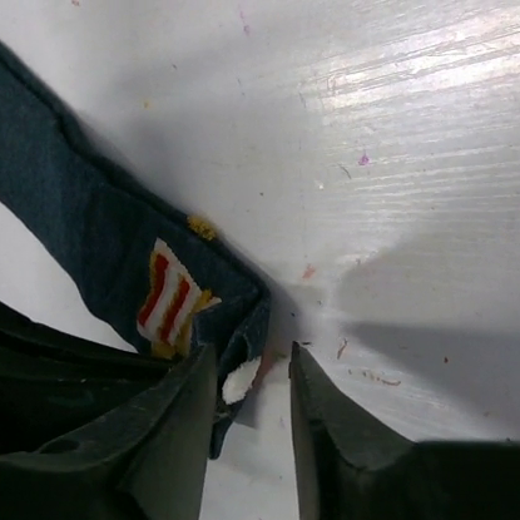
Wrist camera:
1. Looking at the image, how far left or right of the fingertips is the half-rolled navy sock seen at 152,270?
Left: 4.4 centimeters
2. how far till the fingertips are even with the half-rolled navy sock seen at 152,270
5.8 centimeters
